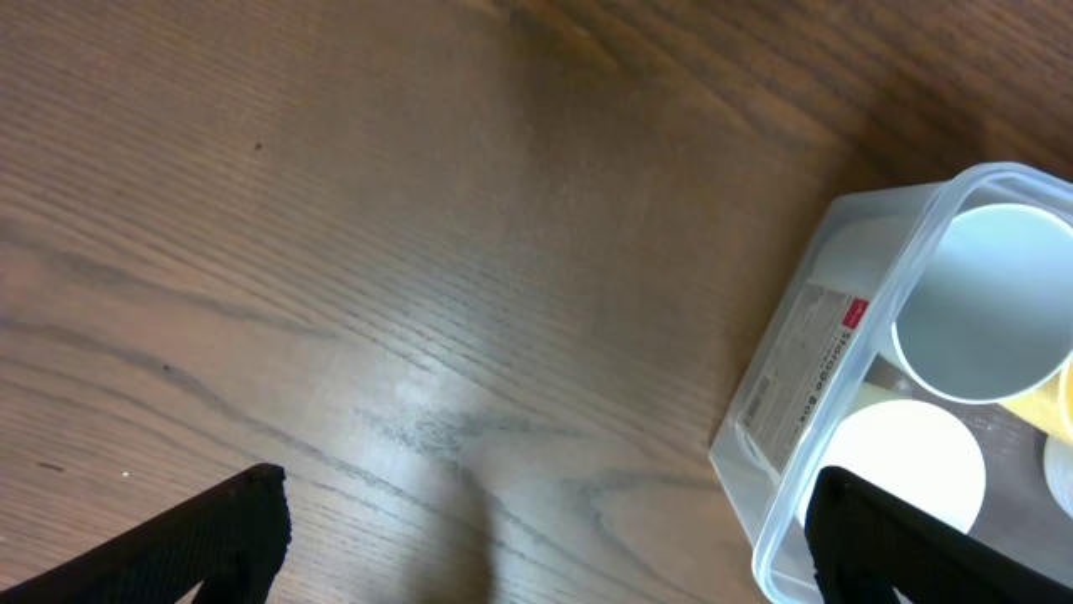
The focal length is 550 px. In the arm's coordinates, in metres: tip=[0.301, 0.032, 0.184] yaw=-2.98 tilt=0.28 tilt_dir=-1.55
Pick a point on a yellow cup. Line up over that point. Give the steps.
Yellow cup: at (1041, 408)
Going straight down, the gripper lands at: (524, 302)
Offset right in the picture ≈ 0.212 m
Offset up in the picture ≈ -0.029 m
Picture right, in the arm's axes = (cos(yaw), sin(yaw)) = (cos(-2.98), sin(-2.98)) = (-0.987, -0.161)
Picture up, in the arm's axes = (-sin(yaw), cos(yaw)) = (0.161, -0.987)
Move = offset right · picture right + offset up · picture up = 0.212 · (-0.987, -0.161) + (-0.029) · (0.161, -0.987) = (-0.214, -0.006) m
Goal = tip + move = (0.301, 0.032) + (-0.214, -0.006) = (0.087, 0.026) m
Length of the move = √((-0.214)² + (-0.006)²) = 0.214 m
Lined up to begin with (within 0.02 m)? 0.214 ≥ 0.02, so no
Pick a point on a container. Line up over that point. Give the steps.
Container: at (813, 363)
Going straight down, the gripper lands at: (524, 302)
Offset right in the picture ≈ 0.120 m
Offset up in the picture ≈ -0.012 m
Picture right, in the arm's axes = (cos(yaw), sin(yaw)) = (cos(-2.98), sin(-2.98)) = (-0.987, -0.161)
Picture up, in the arm's axes = (-sin(yaw), cos(yaw)) = (0.161, -0.987)
Move = offset right · picture right + offset up · picture up = 0.120 · (-0.987, -0.161) + (-0.012) · (0.161, -0.987) = (-0.120, -0.007) m
Goal = tip + move = (0.301, 0.032) + (-0.120, -0.007) = (0.181, 0.025) m
Length of the move = √((-0.120)² + (-0.007)²) = 0.120 m
Lined up to begin with (within 0.02 m)? 0.120 ≥ 0.02, so no
